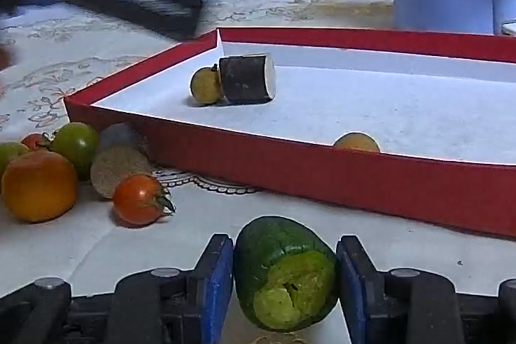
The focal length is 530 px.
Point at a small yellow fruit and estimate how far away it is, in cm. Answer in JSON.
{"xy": [207, 85], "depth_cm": 38.9}
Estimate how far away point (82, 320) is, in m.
0.085
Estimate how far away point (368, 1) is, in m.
0.717
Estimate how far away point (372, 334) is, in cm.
9.5
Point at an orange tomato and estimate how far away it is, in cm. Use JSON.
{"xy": [39, 186], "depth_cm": 26.5}
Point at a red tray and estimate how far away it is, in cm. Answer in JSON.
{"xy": [361, 174], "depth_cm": 23.6}
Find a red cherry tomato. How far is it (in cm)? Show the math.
Position in the image: (139, 200)
Endpoints: (128, 177), (151, 222)
Apparent size = √((151 - 128)² + (222 - 177)²) = 51 px
Real size ≈ 2.6 cm
Depth = focal length · real size / apparent size = 530 · 2.6 / 51 = 27.0 cm
